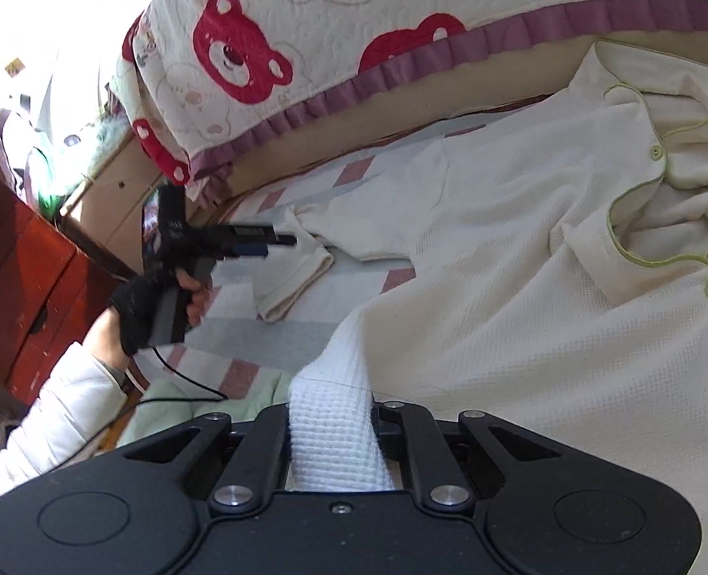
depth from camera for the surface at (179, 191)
374 millimetres
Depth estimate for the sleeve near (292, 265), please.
511 millimetres
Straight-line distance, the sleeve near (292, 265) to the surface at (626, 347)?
425 millimetres
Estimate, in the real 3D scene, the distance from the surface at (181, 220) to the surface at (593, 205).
418 millimetres
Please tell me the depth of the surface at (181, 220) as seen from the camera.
374 millimetres
